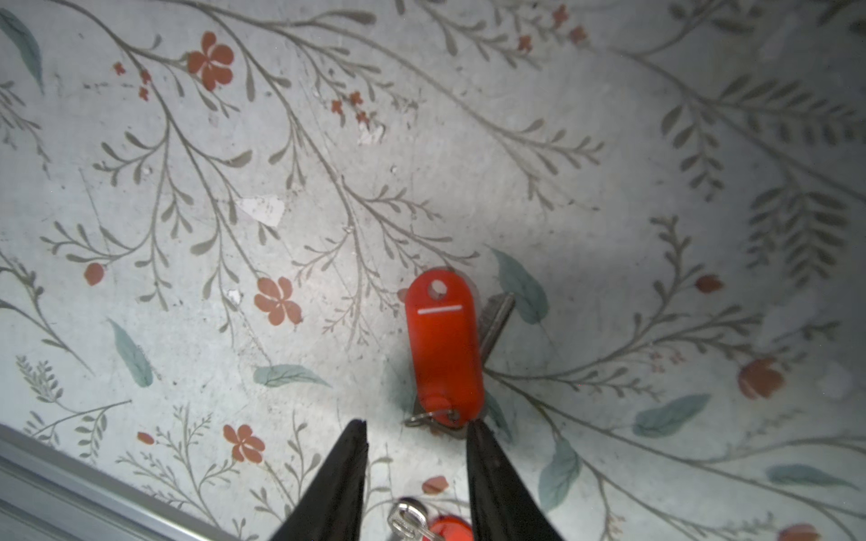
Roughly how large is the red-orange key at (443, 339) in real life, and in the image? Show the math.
Actual span ≈ 5.1 cm
Opposite edges: (435, 270), (454, 427)
Apparent span = √((454 - 435)² + (427 - 270)²) = 158 px
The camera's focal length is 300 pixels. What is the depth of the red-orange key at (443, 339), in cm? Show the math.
Depth = focal length · actual span / apparent span = 300 · 5.1 / 158 = 9.7 cm
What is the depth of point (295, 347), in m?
0.11
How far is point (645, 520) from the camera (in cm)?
10.5
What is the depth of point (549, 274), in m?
0.09
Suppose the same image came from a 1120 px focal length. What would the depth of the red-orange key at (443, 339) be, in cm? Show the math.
Depth = focal length · actual span / apparent span = 1120 · 5.1 / 158 = 36.2 cm
